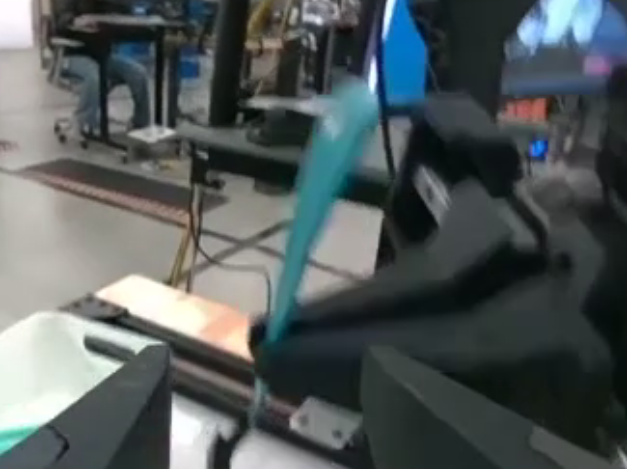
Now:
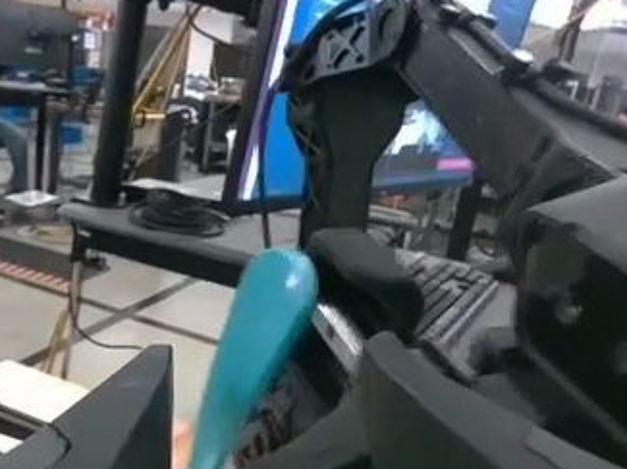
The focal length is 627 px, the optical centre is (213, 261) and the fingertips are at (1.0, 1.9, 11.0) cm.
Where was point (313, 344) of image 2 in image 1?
[410, 202]
